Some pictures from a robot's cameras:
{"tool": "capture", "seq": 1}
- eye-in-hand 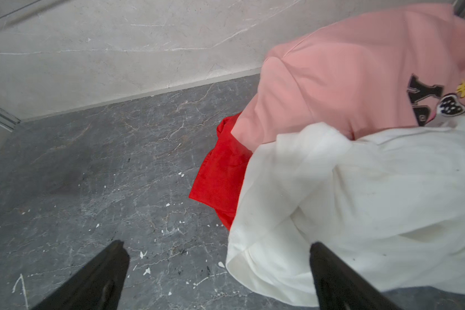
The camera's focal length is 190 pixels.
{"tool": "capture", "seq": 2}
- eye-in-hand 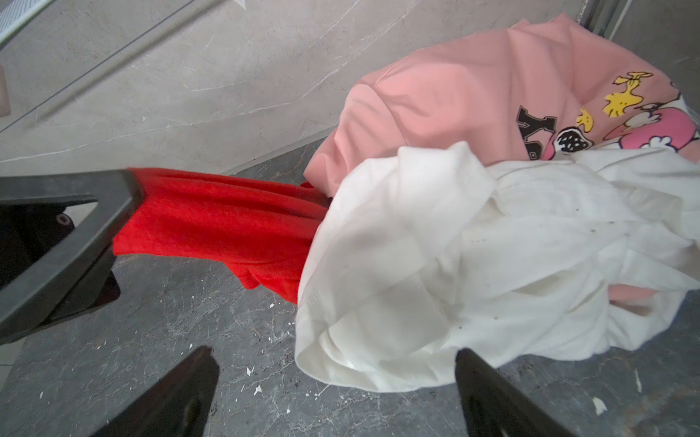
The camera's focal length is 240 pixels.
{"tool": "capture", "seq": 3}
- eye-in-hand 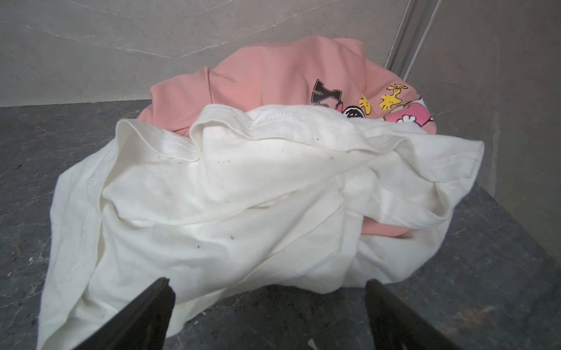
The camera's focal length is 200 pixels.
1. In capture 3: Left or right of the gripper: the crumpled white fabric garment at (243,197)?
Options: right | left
left
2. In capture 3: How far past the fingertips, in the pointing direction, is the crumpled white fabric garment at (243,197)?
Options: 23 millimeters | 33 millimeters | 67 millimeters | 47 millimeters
47 millimeters
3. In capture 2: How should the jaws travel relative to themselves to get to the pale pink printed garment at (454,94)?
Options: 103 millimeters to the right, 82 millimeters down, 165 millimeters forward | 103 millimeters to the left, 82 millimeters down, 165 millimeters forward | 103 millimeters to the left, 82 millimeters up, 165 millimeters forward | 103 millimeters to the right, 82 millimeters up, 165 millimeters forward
103 millimeters to the right, 82 millimeters up, 165 millimeters forward
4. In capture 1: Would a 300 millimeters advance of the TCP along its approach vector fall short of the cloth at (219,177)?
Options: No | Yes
No
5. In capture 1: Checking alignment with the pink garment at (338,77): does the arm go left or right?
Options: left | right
right
